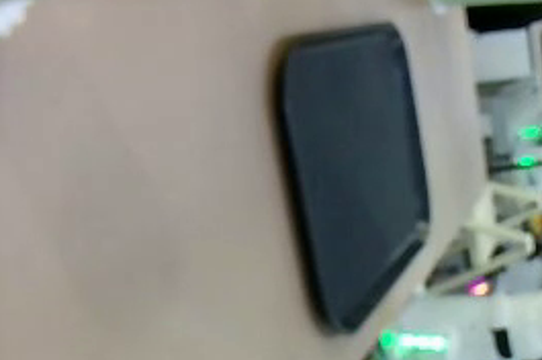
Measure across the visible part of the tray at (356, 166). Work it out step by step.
Real span: about 26.4 cm
Edge pixels: (332, 31), (376, 306)
Span in the image = sqrt((376 - 332)^2 + (306 - 31)^2) = 278 px
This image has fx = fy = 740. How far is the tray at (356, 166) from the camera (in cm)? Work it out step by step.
Distance = focal length * real span / span in the image = 740 * 26.4 / 278 = 70.3 cm
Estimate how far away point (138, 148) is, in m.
0.42
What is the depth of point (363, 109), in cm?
72.1
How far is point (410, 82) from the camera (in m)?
0.84
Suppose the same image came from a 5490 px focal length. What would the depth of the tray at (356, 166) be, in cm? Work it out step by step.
Distance = focal length * real span / span in the image = 5490 * 26.4 / 278 = 521.4 cm
